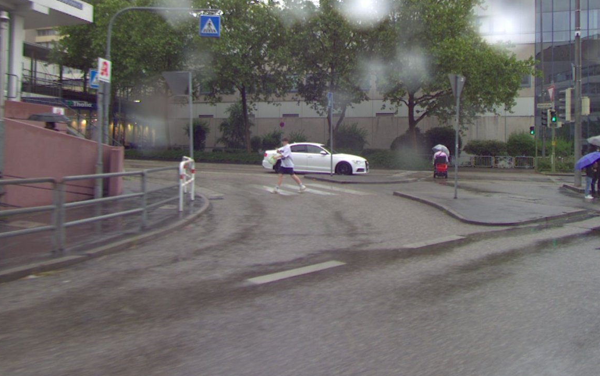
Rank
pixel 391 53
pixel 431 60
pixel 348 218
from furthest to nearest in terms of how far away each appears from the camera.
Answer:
pixel 391 53
pixel 431 60
pixel 348 218

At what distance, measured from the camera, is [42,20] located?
17.3m

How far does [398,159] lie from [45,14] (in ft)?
86.1

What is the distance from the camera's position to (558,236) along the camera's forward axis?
8950 millimetres

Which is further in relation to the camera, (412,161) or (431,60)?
(412,161)

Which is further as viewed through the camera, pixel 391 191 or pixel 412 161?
pixel 412 161

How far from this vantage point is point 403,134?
1717 inches

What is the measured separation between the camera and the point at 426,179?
67.8 feet

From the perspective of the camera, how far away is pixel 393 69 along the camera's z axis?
116 ft

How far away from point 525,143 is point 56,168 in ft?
122

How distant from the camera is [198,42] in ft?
113

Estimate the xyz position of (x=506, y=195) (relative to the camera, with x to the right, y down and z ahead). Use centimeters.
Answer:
(602, 17, 1531)

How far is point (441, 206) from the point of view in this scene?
12.5 m

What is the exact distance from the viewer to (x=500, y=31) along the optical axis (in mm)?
46120

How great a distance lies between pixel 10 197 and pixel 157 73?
1120 inches

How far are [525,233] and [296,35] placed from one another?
28624mm

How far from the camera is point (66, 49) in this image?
41905 millimetres

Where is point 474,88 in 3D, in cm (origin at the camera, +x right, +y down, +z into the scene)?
(1117, -612, 3304)

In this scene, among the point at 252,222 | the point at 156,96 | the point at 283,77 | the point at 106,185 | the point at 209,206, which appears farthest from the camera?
the point at 156,96

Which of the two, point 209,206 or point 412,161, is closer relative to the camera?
point 209,206

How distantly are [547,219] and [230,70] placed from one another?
27866 mm

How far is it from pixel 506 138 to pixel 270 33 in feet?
77.2

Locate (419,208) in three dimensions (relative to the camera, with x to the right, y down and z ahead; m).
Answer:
(2.81, 0.45, 12.33)
